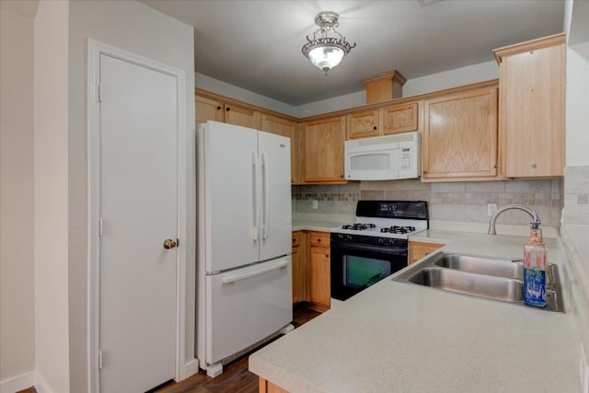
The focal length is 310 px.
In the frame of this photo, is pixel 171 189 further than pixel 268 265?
No

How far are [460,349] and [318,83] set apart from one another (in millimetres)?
3040

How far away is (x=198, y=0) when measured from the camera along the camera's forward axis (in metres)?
1.87

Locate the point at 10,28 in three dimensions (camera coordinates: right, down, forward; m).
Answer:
(-1.83, -1.09, 1.99)

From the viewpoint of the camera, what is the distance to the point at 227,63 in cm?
283

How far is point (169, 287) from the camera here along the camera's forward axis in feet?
6.61

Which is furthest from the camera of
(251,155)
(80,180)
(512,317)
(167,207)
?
(251,155)

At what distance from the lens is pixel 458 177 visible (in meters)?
2.66

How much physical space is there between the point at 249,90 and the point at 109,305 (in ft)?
8.74

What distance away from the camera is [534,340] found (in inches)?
30.4

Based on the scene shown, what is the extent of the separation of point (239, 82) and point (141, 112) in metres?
1.65

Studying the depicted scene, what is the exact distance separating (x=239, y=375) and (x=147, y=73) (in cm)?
208

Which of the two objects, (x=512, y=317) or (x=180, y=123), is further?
(x=180, y=123)

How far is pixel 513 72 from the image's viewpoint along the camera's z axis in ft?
7.07

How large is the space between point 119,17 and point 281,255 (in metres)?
1.99

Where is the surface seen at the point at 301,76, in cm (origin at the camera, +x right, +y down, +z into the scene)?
(7, -122, 313)

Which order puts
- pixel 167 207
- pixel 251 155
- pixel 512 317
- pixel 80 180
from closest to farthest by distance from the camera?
pixel 512 317
pixel 80 180
pixel 167 207
pixel 251 155

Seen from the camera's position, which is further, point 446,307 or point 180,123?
point 180,123

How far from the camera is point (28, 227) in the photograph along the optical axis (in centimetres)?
207

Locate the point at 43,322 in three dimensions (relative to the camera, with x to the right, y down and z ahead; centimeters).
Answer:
(-159, 80, 196)

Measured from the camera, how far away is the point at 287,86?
3418 millimetres

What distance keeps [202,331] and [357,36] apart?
242cm

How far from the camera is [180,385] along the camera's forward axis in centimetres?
201
